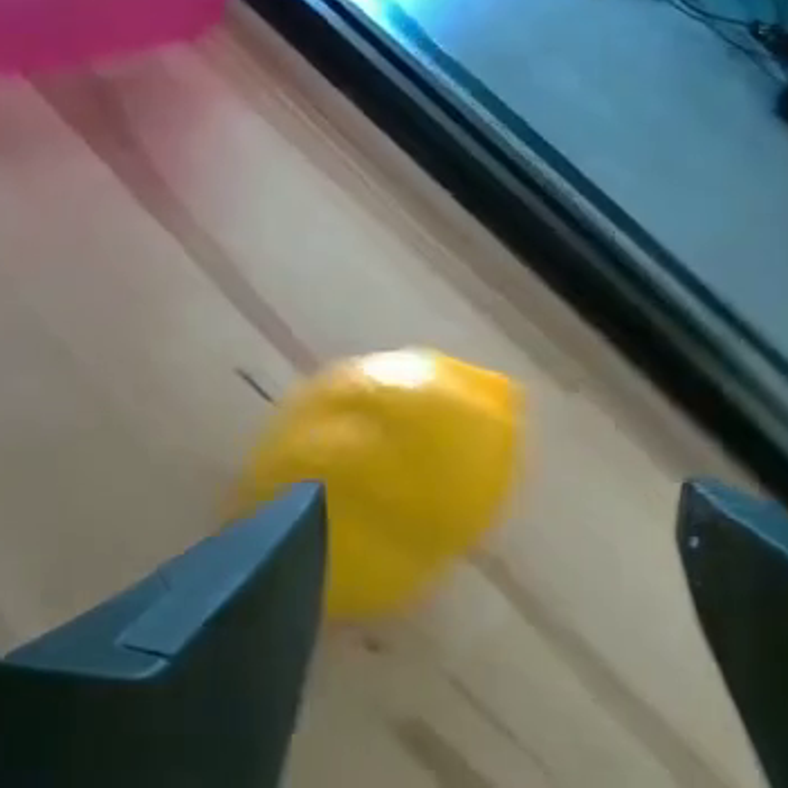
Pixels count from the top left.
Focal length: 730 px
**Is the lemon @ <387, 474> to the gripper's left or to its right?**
left

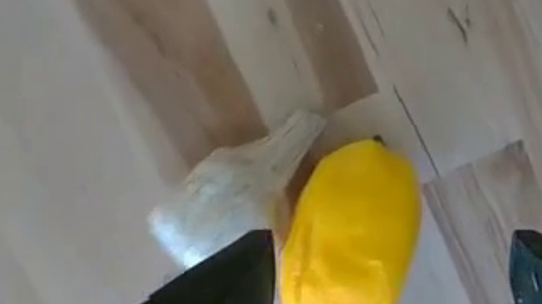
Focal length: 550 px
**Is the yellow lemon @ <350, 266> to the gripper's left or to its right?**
left

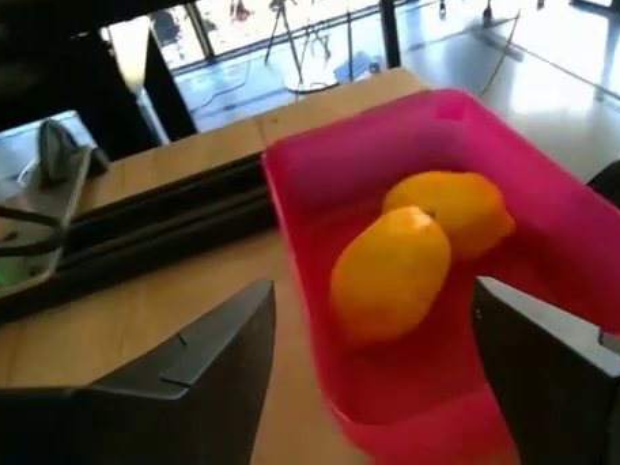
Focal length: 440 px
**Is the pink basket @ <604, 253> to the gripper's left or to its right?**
right

